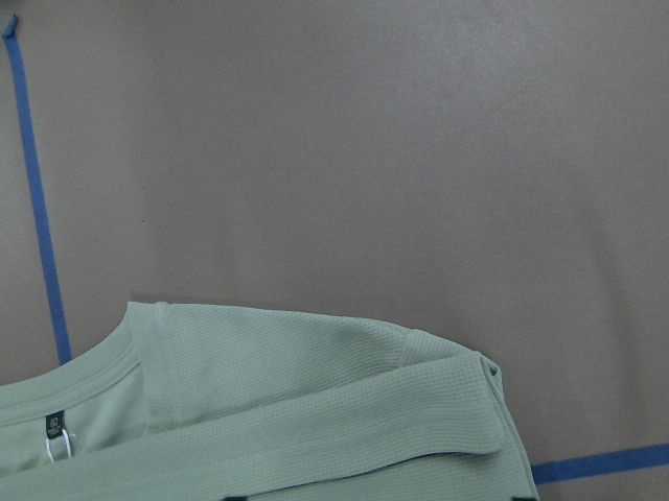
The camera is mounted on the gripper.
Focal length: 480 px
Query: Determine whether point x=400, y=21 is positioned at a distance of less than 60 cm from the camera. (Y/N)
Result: Y
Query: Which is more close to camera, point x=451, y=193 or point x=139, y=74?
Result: Point x=451, y=193
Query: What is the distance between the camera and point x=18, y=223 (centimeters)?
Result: 32.6 cm
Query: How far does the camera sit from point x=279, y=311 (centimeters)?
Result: 27.8 cm
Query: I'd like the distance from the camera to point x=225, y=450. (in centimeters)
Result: 27.9 cm
